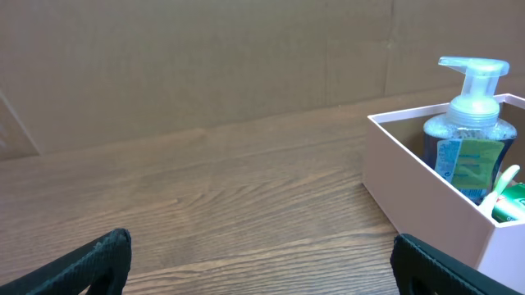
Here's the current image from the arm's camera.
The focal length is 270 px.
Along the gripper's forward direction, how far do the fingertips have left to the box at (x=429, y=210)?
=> 11.5 cm.
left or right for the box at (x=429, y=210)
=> Right.
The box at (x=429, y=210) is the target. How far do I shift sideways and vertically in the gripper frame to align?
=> 14.7 cm right; 7.9 cm down.
